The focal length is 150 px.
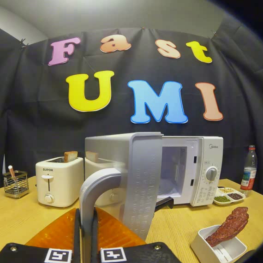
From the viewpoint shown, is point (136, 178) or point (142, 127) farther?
point (142, 127)

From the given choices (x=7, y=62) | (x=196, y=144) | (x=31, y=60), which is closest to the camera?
(x=196, y=144)

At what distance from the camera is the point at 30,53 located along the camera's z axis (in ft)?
3.063

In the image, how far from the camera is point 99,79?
90.8 cm

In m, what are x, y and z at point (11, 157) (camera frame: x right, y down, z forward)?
(-0.814, 0.185, 0.779)

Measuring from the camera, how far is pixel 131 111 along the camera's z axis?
2.876 feet

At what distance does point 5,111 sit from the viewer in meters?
0.762

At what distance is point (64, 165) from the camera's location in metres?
0.409

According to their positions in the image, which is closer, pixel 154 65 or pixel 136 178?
pixel 136 178

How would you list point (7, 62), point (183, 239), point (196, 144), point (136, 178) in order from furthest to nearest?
point (7, 62)
point (196, 144)
point (183, 239)
point (136, 178)

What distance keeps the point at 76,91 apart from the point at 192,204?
0.907 metres

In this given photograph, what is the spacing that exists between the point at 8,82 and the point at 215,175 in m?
1.315

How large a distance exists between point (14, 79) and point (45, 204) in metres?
1.077

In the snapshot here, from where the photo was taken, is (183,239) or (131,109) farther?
(131,109)

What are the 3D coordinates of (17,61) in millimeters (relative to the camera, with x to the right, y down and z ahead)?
(-851, -726, 861)

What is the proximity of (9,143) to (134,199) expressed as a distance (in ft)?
3.493

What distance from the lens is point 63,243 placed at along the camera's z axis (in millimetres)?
60

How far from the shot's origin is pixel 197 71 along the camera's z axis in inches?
37.42

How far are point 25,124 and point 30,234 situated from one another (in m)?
0.854

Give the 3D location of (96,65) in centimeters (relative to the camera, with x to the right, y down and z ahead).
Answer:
(-20.4, -53.1, 93.1)

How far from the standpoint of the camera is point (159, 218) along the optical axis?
355mm

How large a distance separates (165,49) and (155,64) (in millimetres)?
223

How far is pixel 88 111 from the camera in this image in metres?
0.870
